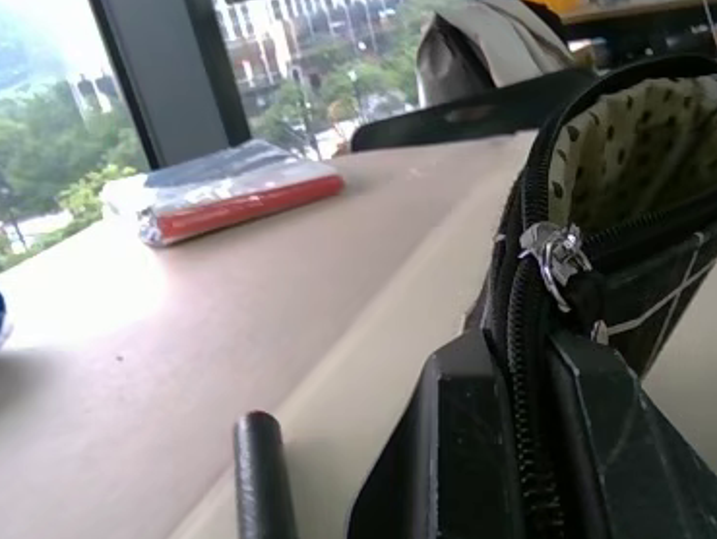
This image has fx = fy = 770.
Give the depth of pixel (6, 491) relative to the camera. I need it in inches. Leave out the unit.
13
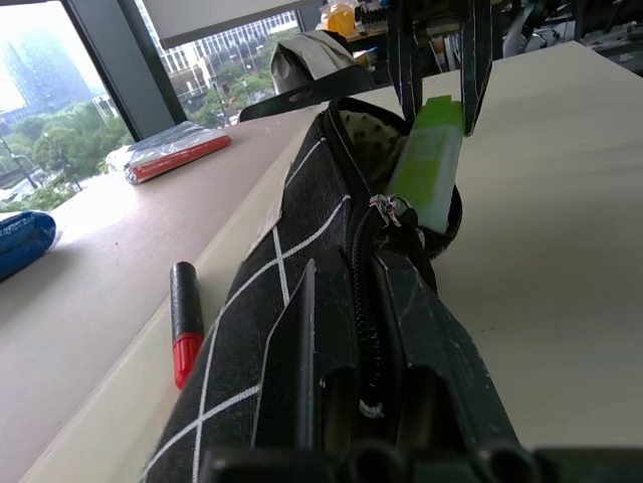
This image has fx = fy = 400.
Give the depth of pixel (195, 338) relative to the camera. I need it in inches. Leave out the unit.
9
